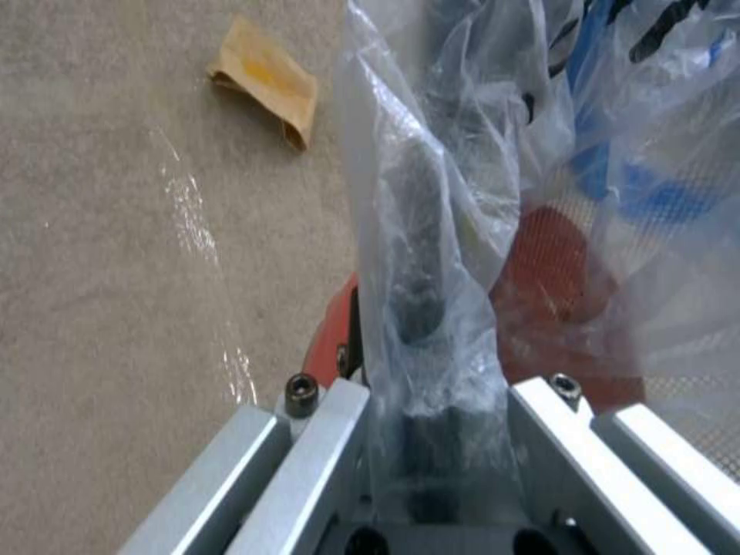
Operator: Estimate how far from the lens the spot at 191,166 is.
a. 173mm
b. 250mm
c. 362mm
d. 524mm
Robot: d
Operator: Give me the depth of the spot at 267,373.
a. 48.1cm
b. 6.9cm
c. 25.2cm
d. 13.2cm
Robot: a
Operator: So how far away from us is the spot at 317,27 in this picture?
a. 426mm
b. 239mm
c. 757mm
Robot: c
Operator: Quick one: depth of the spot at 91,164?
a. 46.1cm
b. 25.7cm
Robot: a
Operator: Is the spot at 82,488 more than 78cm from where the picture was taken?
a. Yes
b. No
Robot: b
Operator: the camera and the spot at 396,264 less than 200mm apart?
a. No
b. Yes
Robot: b
